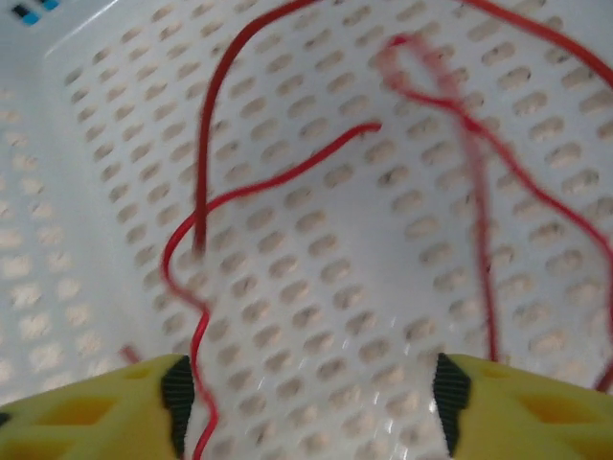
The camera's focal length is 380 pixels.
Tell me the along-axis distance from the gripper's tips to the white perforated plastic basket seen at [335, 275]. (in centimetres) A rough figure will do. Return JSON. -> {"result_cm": 4}
